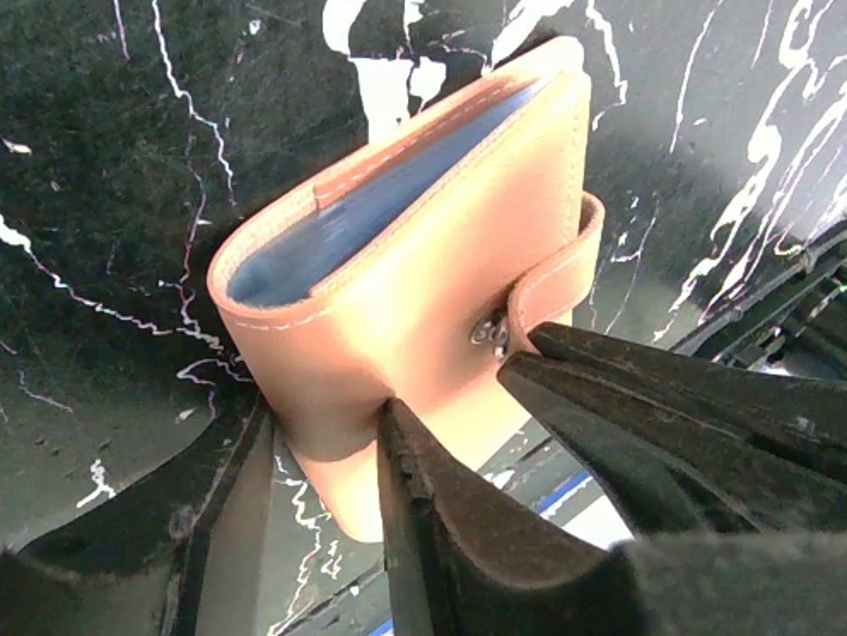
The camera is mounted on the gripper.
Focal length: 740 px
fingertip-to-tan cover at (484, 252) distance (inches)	1.8
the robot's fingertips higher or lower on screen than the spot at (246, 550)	higher
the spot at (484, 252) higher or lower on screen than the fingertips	higher
